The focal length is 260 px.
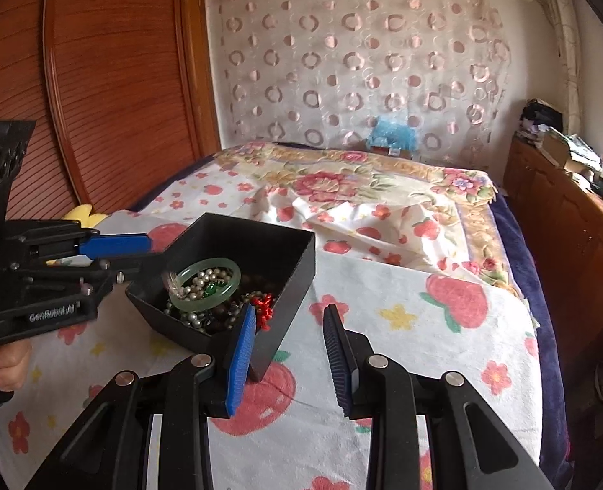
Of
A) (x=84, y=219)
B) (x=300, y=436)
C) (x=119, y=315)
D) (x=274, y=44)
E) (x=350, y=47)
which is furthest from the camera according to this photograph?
(x=274, y=44)

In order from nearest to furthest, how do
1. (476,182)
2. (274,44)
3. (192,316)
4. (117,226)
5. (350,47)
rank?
(192,316)
(117,226)
(476,182)
(350,47)
(274,44)

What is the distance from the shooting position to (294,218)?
836 millimetres

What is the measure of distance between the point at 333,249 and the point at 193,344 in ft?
1.876

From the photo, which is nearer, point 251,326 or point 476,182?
point 251,326

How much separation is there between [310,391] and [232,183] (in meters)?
0.988

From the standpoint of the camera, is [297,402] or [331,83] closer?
[297,402]

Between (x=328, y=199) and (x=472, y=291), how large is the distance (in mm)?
757

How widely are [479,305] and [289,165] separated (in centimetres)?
113.6

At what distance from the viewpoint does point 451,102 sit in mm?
1415

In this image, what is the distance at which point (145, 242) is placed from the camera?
0.563 ft

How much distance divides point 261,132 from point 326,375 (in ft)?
7.216

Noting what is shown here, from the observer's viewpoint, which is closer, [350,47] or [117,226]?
[117,226]

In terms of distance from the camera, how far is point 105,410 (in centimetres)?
4.6

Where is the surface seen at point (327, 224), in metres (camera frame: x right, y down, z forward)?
(0.080, -0.062, 0.780)

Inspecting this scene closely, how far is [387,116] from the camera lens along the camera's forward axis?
5.573 feet

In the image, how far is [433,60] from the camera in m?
1.285

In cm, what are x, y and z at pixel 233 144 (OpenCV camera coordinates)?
(-61.9, -93.4, 221.1)

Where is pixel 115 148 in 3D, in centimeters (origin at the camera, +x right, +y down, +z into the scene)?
(-72.5, -38.6, 76.9)

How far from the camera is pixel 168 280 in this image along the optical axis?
0.223m

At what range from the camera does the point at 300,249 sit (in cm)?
23.4

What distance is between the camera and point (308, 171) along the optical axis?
1.171m

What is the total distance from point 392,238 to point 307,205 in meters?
0.309
